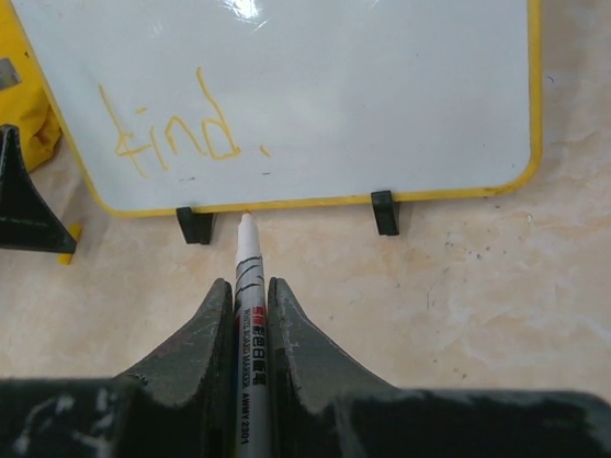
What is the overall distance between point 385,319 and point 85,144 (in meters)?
0.28

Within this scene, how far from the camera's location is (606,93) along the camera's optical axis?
0.33 meters

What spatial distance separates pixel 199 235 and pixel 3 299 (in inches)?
9.88

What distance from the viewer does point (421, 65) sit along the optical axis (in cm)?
27.3

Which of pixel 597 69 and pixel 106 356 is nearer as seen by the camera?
pixel 597 69

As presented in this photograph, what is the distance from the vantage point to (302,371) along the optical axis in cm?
7.7

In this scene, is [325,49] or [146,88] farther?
[146,88]

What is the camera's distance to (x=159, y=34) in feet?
1.02

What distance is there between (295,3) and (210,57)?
0.226 ft

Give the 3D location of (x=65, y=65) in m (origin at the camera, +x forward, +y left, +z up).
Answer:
(0.346, 0.184, 0.125)

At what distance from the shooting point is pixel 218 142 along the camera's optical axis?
1.117 feet

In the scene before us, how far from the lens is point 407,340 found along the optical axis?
31.1cm

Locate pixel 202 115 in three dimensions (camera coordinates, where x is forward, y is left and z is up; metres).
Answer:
(0.333, 0.074, 0.081)

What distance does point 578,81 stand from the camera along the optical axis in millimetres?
338

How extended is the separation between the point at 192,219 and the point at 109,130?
3.84 inches

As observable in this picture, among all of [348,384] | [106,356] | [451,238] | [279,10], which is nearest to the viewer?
[348,384]

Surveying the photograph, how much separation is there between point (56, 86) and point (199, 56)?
5.33 inches

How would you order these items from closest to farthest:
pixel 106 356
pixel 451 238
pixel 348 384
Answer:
pixel 348 384
pixel 451 238
pixel 106 356

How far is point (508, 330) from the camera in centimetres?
29.4

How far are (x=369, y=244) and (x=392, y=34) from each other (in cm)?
14.4

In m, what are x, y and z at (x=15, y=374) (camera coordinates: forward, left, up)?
(0.419, 0.269, -0.135)

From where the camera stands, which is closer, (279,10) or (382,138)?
(279,10)

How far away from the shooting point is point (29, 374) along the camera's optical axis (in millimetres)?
413
